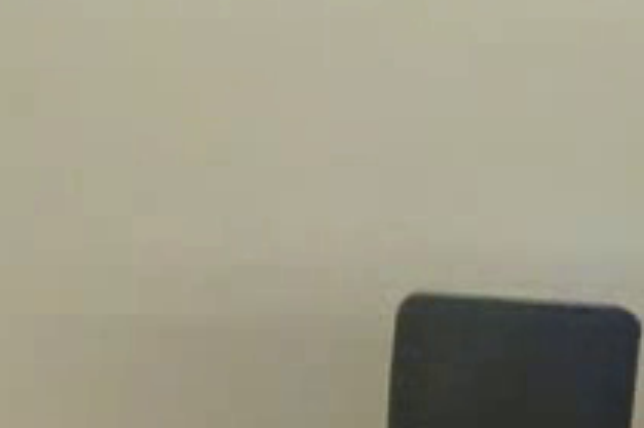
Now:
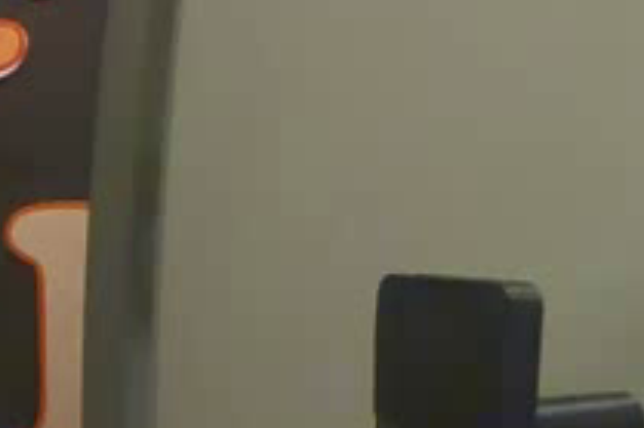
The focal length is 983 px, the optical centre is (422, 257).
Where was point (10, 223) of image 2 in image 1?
out of view
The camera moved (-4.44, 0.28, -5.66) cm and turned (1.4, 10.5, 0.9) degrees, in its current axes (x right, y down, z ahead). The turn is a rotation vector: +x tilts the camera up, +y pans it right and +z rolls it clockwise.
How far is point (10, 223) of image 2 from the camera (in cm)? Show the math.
In image 1: out of view, so can't triangulate
Depth ≈ 25.6 cm
